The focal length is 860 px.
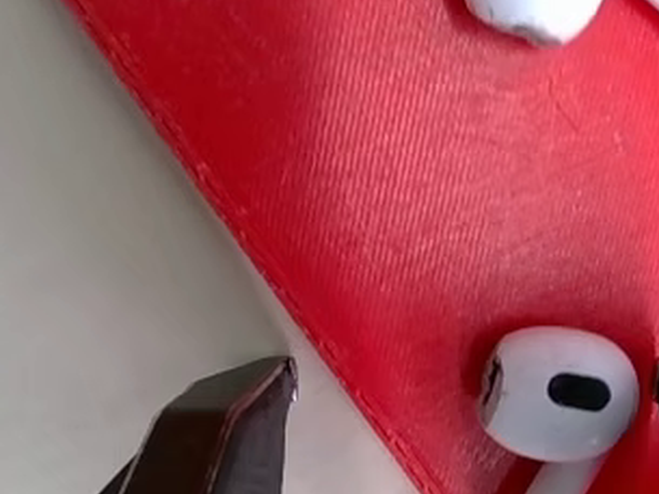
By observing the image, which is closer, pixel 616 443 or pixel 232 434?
pixel 232 434

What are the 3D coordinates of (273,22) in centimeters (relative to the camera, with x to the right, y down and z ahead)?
(-0.6, -2.5, 9.8)

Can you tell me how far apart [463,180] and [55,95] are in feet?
0.157

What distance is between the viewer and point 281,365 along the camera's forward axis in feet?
0.302

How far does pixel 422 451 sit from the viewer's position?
10.6 cm

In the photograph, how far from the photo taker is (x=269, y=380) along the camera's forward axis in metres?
0.085

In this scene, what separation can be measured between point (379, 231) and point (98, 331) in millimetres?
37

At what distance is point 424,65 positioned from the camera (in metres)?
0.099

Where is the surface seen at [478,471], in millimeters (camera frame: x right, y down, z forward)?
(19, 29, 106)

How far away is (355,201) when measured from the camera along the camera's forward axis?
0.099m

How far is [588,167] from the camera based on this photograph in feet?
0.336

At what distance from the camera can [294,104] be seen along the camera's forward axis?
0.098 m

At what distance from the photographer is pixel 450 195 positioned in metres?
0.100

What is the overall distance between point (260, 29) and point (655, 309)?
5.9cm

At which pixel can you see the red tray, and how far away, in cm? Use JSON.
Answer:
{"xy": [381, 130], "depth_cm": 9.8}

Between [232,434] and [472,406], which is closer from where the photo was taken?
[232,434]
